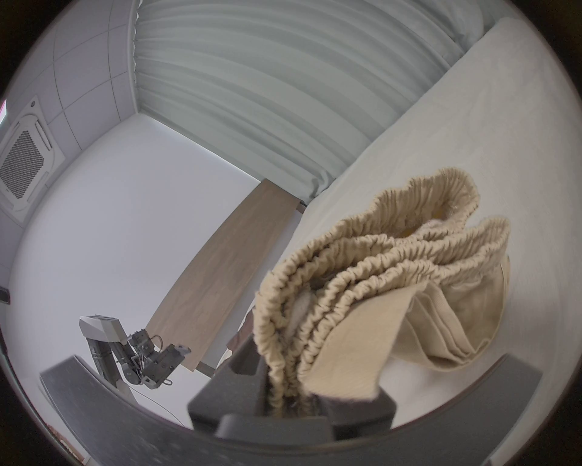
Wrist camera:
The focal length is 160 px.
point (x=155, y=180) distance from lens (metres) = 1.059
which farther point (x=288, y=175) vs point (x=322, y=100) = point (x=288, y=175)
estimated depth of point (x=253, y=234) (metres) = 1.130
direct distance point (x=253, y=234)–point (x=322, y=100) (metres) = 0.973
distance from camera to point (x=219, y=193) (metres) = 1.230
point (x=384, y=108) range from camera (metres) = 0.603
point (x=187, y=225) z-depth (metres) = 1.043
